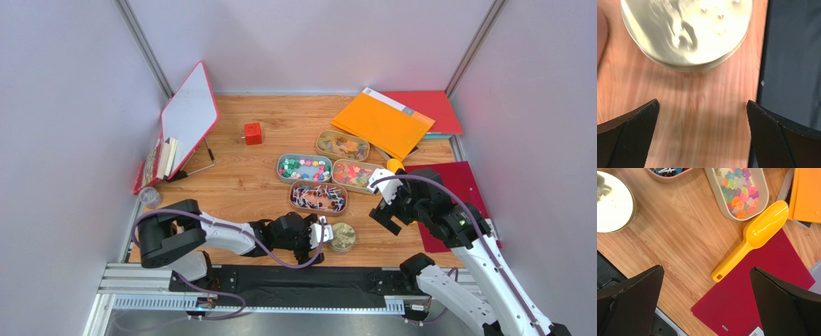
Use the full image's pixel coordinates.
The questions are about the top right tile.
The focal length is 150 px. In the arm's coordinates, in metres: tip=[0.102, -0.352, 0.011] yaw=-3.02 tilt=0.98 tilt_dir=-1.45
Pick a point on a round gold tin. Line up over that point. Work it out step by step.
Round gold tin: at (686, 31)
Spot straight below the gripper: (702, 104)
Offset right in the picture ≈ -0.009 m
Offset up in the picture ≈ 0.045 m
Picture right, in the arm's axes = (cos(yaw), sin(yaw)) = (cos(-3.02), sin(-3.02)) = (-0.993, -0.121)
Picture up, in the arm's axes = (-sin(yaw), cos(yaw)) = (0.121, -0.993)
Move = offset right × picture right + offset up × picture up = -0.009 × (-0.993, -0.121) + 0.045 × (0.121, -0.993) = (0.014, -0.044) m
Target = tip + move = (0.102, -0.352) + (0.014, -0.044) = (0.116, -0.396) m
Length of the move = √(0.014² + (-0.044)²) = 0.046 m
Lined up before the move (within 0.02 m)? 0.046 ≥ 0.02, so no
